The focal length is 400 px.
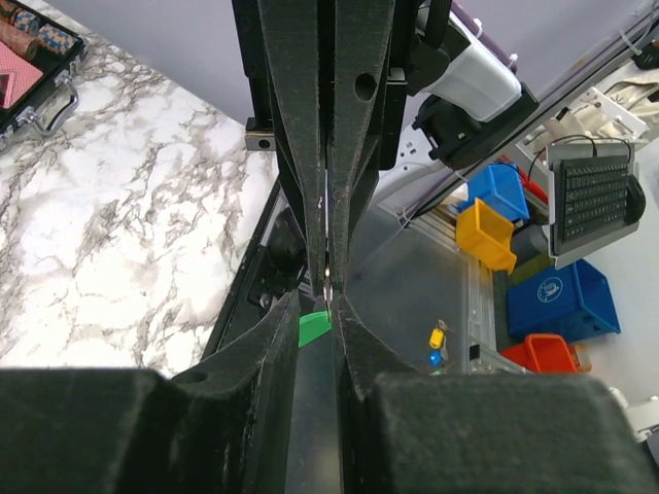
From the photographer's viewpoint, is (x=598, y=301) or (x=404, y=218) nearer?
(x=404, y=218)

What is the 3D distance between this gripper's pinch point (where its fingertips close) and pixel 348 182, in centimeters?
4.7

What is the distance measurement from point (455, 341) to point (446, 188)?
32.7 centimetres

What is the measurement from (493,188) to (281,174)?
3.093ft

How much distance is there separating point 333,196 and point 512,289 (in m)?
2.67

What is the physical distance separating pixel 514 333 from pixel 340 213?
245.5 cm

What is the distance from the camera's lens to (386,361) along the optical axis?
8.4cm

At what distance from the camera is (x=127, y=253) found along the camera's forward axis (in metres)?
0.57

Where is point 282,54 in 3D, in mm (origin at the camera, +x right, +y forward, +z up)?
(-18, 145, 72)

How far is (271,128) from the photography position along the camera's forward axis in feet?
0.68

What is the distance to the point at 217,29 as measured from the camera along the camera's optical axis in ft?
2.37

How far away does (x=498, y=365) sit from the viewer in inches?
33.89

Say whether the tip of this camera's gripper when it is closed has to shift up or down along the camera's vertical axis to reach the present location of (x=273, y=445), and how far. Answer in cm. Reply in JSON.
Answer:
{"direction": "down", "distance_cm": 2.1}

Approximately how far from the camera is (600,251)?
7.871 ft

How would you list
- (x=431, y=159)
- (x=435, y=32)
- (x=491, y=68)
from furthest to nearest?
(x=431, y=159) > (x=491, y=68) > (x=435, y=32)

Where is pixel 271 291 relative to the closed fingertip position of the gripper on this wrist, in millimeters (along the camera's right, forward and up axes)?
(-95, 521, -47)

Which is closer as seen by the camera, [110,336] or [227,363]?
[227,363]

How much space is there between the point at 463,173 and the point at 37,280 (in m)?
0.73

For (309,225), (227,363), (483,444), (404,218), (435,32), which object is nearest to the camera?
(483,444)

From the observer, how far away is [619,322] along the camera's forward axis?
213.4 cm

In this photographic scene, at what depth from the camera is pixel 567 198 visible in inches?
23.98

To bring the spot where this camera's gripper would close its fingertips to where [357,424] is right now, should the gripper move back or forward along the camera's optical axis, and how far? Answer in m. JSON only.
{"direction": "back", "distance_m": 0.101}

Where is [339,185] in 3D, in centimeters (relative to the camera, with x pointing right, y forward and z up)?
(0.3, 15.5, 2.5)

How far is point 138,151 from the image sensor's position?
2.170ft

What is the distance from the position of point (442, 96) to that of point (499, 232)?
78.2cm

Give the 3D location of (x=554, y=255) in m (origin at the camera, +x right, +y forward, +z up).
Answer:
(0.345, 0.622, -0.006)

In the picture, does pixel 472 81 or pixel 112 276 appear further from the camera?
pixel 112 276
